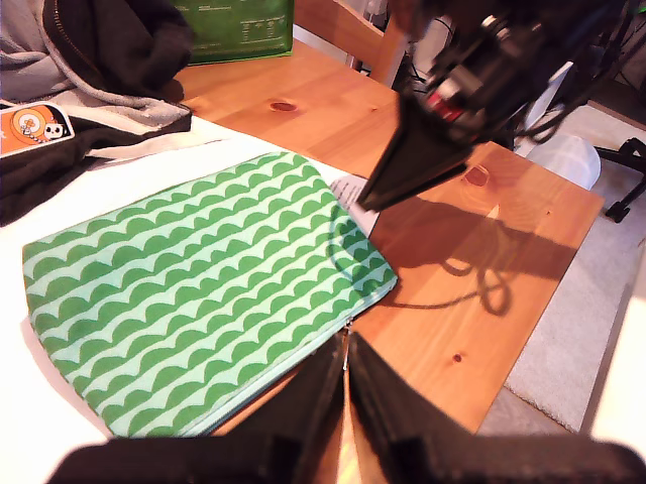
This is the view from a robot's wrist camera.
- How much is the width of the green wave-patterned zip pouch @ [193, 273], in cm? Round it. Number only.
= 14
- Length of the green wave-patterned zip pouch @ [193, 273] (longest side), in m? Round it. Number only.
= 0.22
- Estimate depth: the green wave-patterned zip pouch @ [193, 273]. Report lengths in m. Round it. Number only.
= 0.30
